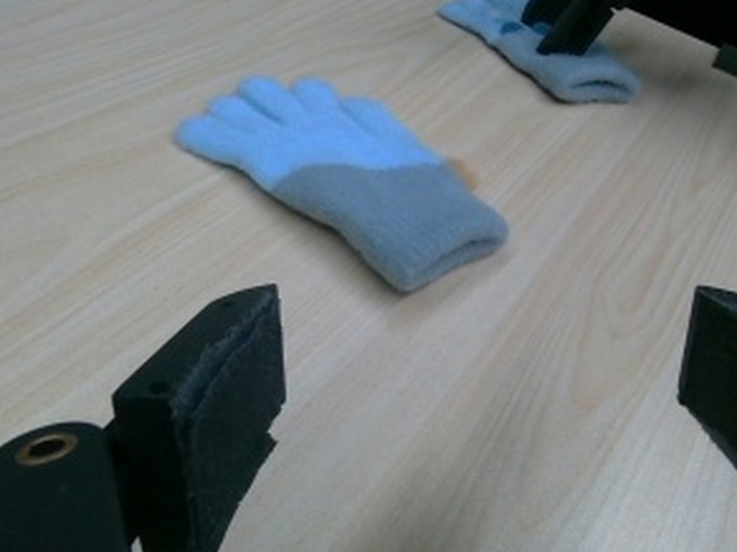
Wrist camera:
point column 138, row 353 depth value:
164 mm
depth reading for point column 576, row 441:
156 mm
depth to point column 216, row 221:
202 mm
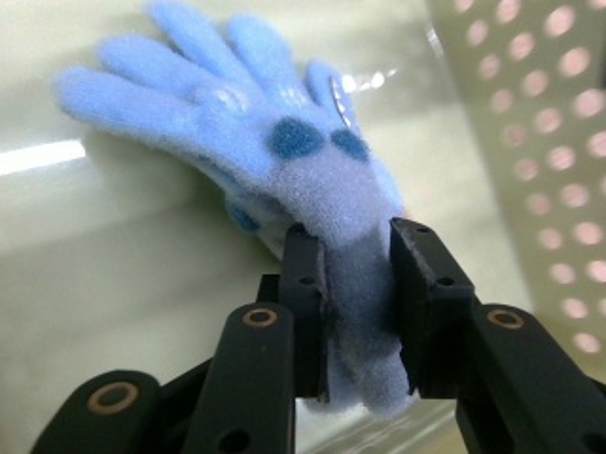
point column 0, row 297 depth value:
117 mm
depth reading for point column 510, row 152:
165 mm
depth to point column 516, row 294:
178 mm
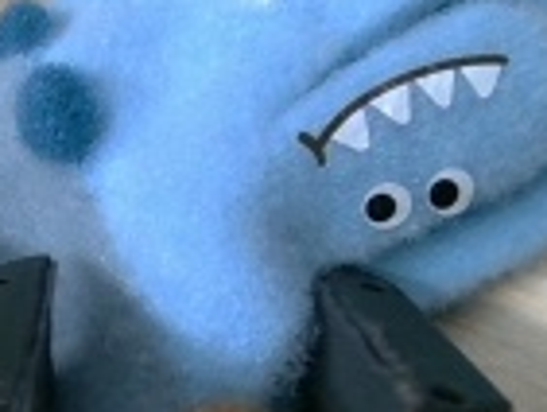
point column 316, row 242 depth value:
107 mm
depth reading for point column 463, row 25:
105 mm
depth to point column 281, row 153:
107 mm
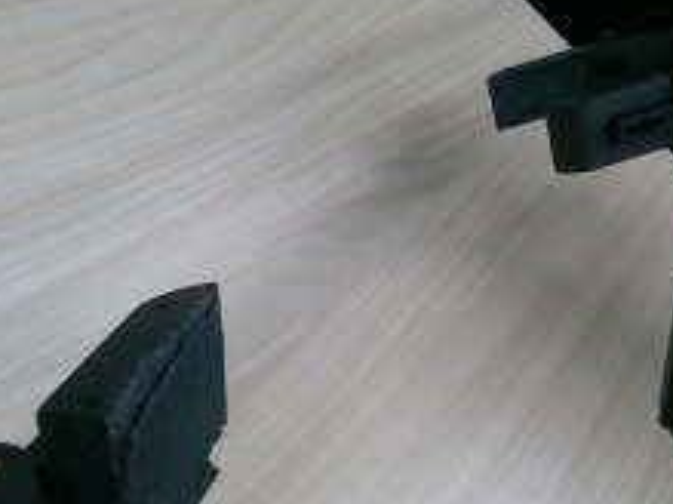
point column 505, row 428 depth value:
273 mm
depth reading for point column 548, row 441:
280 mm
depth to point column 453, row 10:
432 mm
